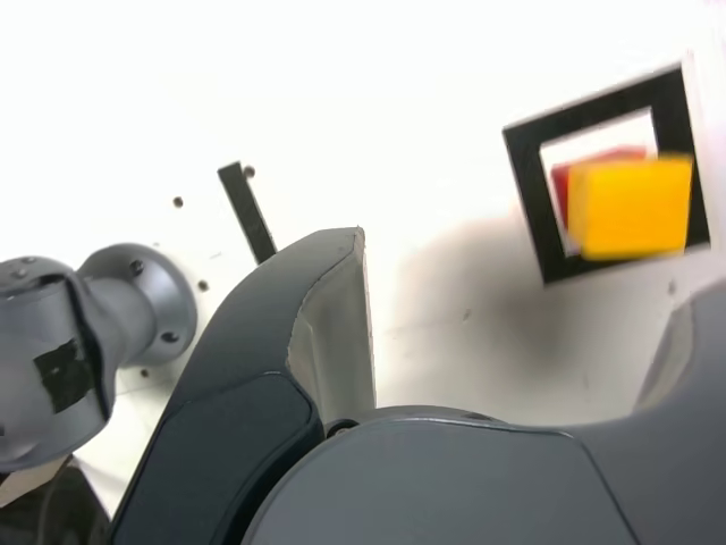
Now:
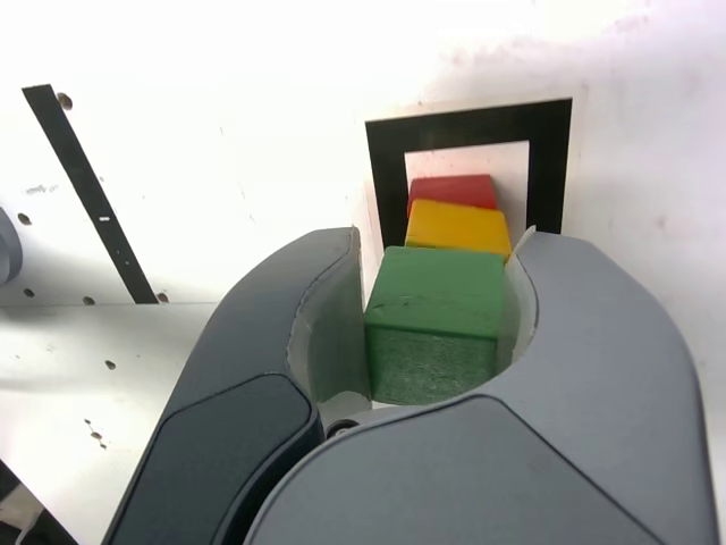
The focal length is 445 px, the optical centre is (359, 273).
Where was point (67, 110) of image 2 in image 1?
[250, 179]
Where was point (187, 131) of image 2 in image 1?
[350, 173]
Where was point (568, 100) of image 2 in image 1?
[678, 69]
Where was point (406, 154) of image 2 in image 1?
[542, 150]
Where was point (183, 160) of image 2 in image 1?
[345, 199]
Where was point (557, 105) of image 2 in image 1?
[668, 75]
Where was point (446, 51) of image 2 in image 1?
[563, 58]
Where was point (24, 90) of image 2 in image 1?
[219, 171]
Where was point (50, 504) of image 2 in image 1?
out of view
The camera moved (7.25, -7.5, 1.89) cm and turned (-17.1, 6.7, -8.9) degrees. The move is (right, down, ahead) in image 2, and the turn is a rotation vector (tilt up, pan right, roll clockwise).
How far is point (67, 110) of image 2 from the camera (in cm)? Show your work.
Same point in image 1: (250, 179)
Lens distortion: small
Corrected for the turn = (250, 179) rotated by (17.1, -6.7, 8.9) degrees = (205, -4)
Shift in x = 205 − 67 = 138 px
Pixels from centre = 205 − 359 = -154 px
Depth = (focal length × move right − pixels from centre × move ahead) ÷ shift = (445 × 7.25 − (-154) × 1.89) ÷ 138 = (3226.25 − (-291.06)) ÷ 138 = 3517.31 ÷ 138 = 25.5 cm
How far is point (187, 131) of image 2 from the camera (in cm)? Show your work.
Same point in image 1: (350, 173)
Lens distortion: small
Corrected for the turn = (350, 173) rotated by (17.1, -6.7, 8.9) degrees = (322, 13)
Shift in x = 322 − 187 = 135 px
Pixels from centre = 322 − 359 = -37 px
Depth = (focal length × move right − pixels from centre × move ahead) ÷ shift = (445 × 7.25 − (-37) × 1.89) ÷ 135 = (3226.25 − (-69.93)) ÷ 135 = 3296.18 ÷ 135 = 24.4 cm
